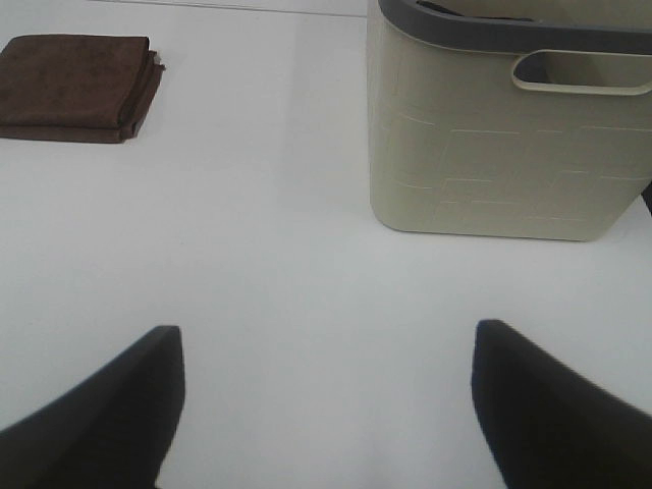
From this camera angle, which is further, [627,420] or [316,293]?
[316,293]

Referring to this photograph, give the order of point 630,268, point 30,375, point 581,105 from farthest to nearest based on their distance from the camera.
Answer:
point 630,268 > point 30,375 > point 581,105

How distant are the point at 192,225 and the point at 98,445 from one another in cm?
38.6

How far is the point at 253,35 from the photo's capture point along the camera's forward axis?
2.127 feet

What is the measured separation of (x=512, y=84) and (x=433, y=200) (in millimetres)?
121

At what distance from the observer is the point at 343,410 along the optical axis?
1.159ft

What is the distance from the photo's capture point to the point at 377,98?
0.39 metres

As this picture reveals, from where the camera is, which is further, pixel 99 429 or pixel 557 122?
pixel 557 122

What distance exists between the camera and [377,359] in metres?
0.38

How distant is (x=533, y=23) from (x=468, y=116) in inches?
2.74

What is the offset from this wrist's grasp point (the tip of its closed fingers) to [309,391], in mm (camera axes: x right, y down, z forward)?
(-12, 85, 240)

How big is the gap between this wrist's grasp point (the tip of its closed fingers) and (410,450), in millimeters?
253

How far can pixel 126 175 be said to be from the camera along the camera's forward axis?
0.49 metres

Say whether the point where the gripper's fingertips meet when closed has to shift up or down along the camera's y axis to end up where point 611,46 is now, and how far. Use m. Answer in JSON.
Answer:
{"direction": "up", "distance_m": 0.133}

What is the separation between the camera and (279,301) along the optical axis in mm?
406

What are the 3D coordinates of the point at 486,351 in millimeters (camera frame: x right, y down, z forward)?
(35, 27, 112)

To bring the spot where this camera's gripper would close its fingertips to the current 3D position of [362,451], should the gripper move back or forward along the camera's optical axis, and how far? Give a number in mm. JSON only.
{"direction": "forward", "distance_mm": 216}

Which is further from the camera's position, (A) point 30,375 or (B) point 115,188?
(B) point 115,188

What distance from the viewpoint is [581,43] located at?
289mm

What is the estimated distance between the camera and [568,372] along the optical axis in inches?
3.59

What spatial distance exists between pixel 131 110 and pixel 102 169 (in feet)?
0.26

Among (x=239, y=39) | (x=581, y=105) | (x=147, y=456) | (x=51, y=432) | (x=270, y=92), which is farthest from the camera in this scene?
(x=239, y=39)

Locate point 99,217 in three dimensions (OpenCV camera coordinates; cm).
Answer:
(-20.1, -0.8, 45.4)

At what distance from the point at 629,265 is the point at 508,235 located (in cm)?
10.3

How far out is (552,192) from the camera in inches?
15.59

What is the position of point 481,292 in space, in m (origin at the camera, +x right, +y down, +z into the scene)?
(0.127, 0.054, 0.418)

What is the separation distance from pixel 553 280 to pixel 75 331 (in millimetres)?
380
